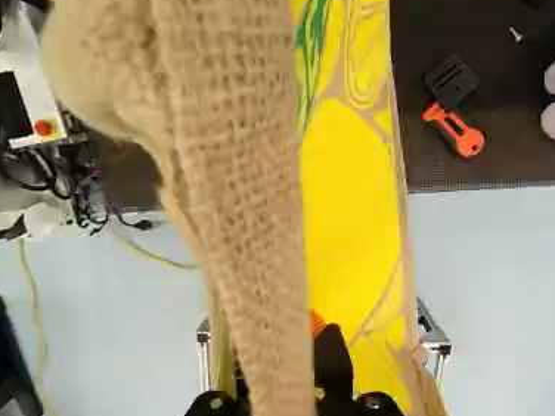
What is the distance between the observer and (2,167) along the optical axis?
745 mm

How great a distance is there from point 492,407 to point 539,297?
472 millimetres

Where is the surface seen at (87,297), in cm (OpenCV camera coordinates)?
(-73.2, 34.5, 135.1)

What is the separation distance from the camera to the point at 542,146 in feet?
1.726

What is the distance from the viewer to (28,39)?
712 millimetres

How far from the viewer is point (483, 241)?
115.7cm

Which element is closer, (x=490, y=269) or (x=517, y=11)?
(x=517, y=11)

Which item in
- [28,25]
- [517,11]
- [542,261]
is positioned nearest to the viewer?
[517,11]

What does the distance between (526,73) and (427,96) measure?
0.453 ft

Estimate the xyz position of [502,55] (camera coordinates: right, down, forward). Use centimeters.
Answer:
(31.6, -21.4, 51.4)

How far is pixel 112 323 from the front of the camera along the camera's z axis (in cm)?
135.8

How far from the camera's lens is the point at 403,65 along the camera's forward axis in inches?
20.95

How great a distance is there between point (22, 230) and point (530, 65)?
963 millimetres

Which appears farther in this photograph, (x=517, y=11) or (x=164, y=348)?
(x=164, y=348)

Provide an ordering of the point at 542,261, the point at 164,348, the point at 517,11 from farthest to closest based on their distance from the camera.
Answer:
the point at 164,348 → the point at 542,261 → the point at 517,11

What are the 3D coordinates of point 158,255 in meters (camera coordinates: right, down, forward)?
(-0.435, 0.176, 1.287)

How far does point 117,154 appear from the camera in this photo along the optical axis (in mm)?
598

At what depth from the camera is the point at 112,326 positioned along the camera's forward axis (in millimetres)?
1360

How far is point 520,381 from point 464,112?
1217 millimetres

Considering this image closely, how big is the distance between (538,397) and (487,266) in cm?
58.3

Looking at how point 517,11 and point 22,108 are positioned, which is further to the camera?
point 22,108

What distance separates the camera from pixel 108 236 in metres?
1.295

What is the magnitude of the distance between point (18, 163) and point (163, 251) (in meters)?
0.582
